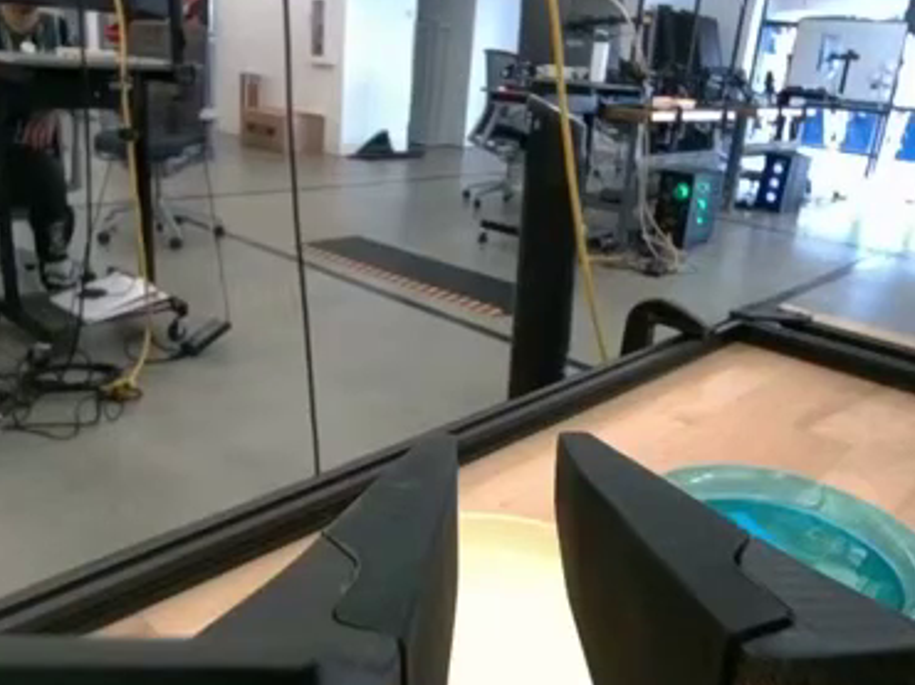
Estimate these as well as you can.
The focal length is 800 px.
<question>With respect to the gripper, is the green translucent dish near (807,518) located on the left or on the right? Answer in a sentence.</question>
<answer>The lateral correction needed for the green translucent dish near (807,518) is to the right.</answer>
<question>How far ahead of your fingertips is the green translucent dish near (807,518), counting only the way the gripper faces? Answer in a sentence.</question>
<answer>Looking down the gripper's axis, the fingertips are behind the green translucent dish near (807,518) by 301mm.</answer>
